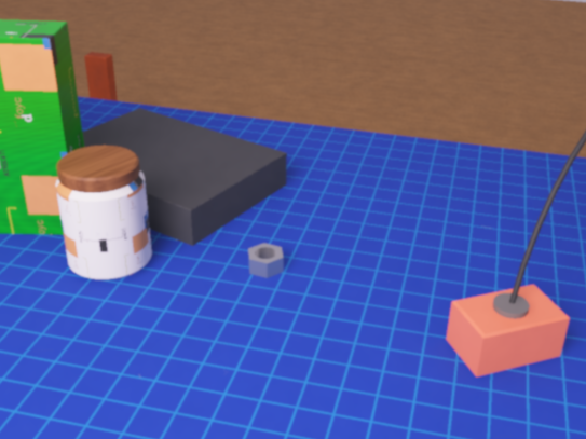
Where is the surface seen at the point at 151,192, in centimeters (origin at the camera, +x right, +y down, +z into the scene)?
(-14.4, -2.7, 77.3)

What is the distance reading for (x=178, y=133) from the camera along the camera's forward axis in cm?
90.3

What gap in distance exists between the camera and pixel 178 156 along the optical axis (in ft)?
2.777

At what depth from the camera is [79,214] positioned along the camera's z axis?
2.197 feet

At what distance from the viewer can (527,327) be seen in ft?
1.927

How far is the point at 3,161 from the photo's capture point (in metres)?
0.738

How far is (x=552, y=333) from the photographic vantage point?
0.601 m

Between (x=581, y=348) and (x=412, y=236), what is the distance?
0.713 feet

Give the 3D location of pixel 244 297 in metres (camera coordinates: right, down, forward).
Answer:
(-0.044, 0.071, 0.690)

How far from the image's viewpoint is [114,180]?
0.662 m

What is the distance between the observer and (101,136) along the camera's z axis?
2.924ft

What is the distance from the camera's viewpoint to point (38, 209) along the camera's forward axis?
2.508 ft

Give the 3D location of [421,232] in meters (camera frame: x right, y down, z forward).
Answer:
(0.137, 0.014, 0.794)
